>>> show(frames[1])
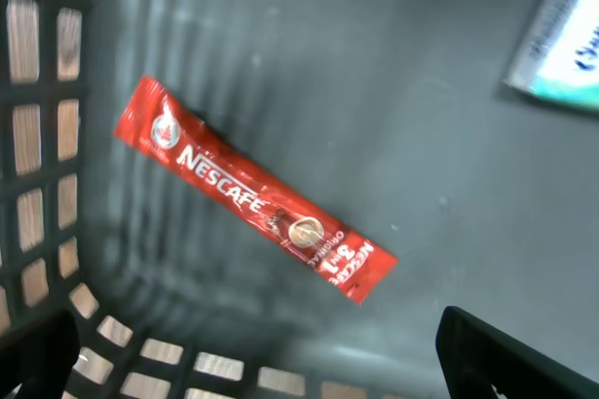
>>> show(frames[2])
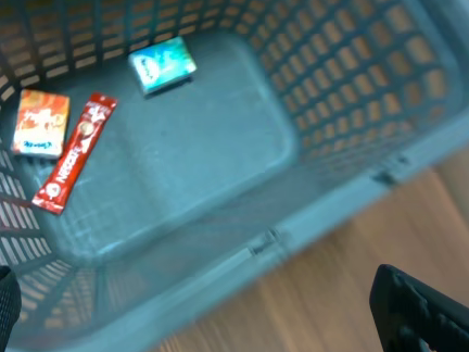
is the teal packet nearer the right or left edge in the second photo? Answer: Left.
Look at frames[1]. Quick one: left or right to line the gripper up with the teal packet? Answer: Right.
